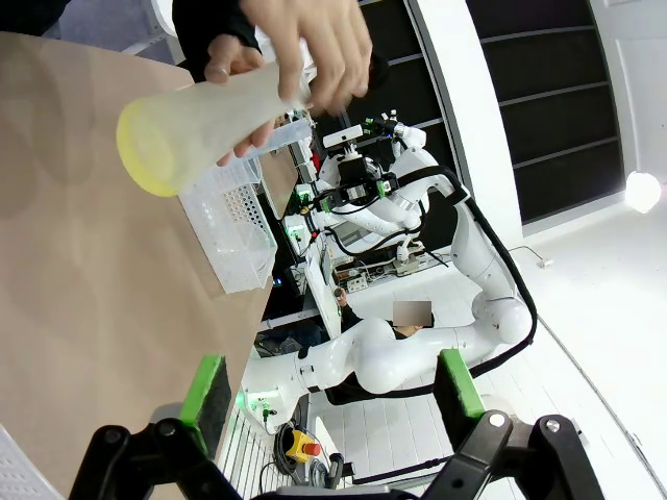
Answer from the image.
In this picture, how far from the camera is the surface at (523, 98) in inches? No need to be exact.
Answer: 162 in
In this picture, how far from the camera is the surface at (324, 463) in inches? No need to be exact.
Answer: 42 in
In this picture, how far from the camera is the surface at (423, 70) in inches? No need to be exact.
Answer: 164 in
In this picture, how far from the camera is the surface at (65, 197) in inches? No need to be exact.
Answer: 13 in
